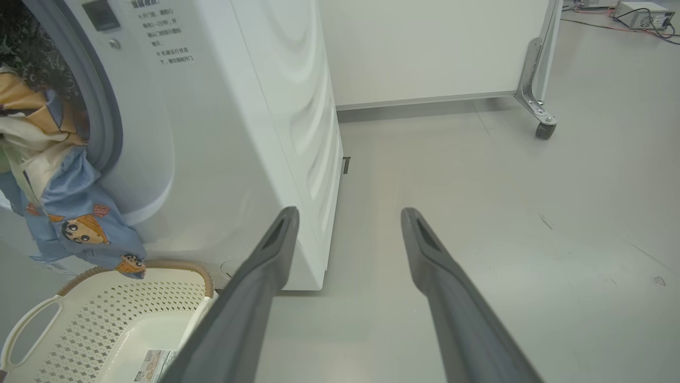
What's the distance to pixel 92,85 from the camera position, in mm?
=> 238
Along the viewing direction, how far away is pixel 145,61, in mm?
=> 203
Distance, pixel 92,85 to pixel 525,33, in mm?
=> 938
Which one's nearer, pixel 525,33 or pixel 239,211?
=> pixel 239,211
